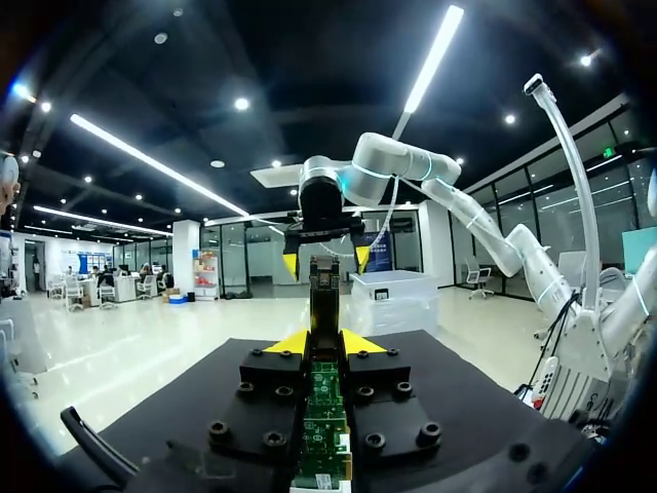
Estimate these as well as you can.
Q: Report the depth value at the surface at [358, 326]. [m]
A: Roughly 2.743 meters.
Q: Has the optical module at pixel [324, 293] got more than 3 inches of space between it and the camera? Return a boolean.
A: True
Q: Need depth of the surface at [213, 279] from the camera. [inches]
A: Roughly 212.5 inches.
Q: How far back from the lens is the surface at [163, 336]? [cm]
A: Roughly 238.2 centimeters.
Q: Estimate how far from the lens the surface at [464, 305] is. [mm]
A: Roughly 3599 millimeters.
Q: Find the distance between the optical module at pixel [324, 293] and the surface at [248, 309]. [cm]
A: Roughly 484.0 centimeters.
